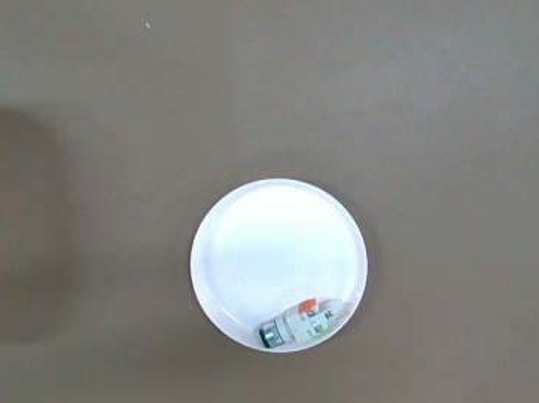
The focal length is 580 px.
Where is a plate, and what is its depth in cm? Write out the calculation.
Location: (279, 246)
Opposite edges: (191, 265), (367, 265)
Span in the image = 367 − 191 = 176 px
Real span ≈ 18.5 cm
Distance from the camera = focal length × real span / span in the image = 580 × 18.5 / 176 = 61.0 cm
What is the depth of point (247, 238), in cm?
61.2
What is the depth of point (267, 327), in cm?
61.5
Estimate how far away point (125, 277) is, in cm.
62.8
